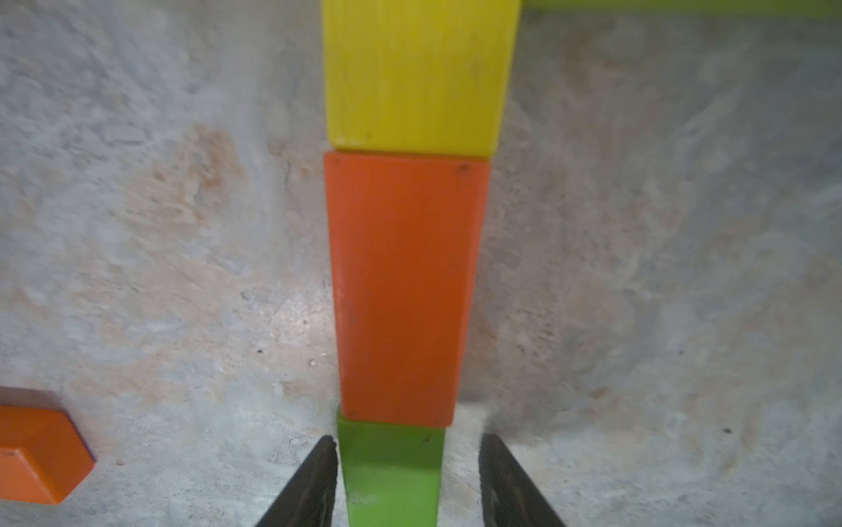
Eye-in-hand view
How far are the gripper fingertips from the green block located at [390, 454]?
0.014 metres
